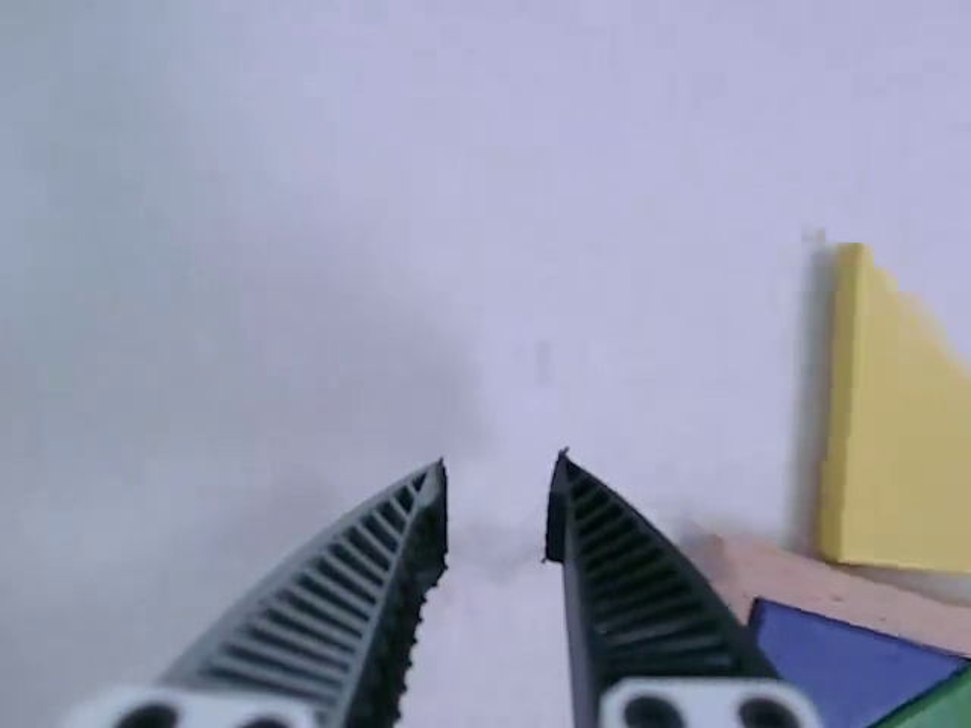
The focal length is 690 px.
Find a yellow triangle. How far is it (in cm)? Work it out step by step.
Pixel: (888, 440)
Opposite edges: (890, 568), (910, 297)
Span in pixels = √((910 - 890)² + (568 - 297)²) = 272 px
Actual span ≈ 5.8 cm
Distance from the camera = focal length · actual span / span in pixels = 690 · 5.8 / 272 = 14.7 cm
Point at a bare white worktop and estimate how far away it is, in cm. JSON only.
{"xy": [275, 213], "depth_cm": 14.9}
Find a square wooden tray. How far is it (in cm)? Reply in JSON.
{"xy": [766, 574], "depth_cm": 14.0}
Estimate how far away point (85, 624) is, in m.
0.149
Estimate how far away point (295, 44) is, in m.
0.147
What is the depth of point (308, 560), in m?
0.101
